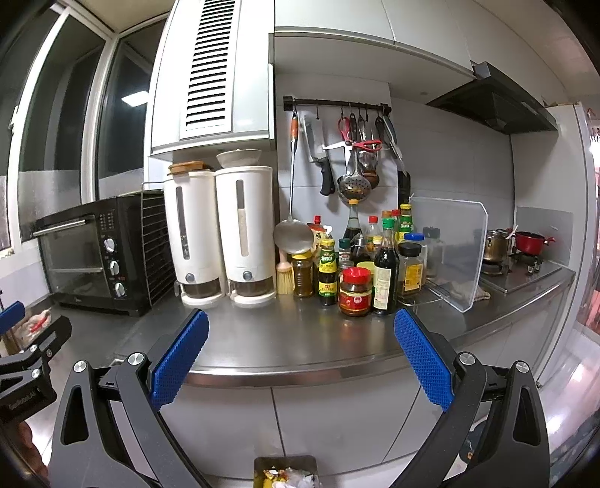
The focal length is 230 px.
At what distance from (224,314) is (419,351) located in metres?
0.598

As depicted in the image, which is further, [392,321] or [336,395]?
[392,321]

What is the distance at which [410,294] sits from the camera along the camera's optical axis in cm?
56.3

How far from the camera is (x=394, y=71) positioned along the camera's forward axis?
0.603 m

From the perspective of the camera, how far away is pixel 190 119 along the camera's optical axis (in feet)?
2.002

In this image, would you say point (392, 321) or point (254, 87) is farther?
point (254, 87)

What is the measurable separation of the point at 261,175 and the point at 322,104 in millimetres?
377

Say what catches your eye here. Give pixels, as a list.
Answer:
- clear splash guard (450, 252)

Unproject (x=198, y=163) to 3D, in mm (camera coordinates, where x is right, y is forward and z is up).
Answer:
(-300, 608, 247)

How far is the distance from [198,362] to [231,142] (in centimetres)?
62.9

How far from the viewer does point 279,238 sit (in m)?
0.672

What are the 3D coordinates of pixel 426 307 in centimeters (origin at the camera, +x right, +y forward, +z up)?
(36.2, 57.2, -17.2)

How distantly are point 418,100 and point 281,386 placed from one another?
1.221 metres

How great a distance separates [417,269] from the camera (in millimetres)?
547

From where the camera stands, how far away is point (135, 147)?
2.822ft

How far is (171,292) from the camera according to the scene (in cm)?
73.2

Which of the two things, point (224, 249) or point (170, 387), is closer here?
point (170, 387)

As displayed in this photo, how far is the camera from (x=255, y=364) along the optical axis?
410mm
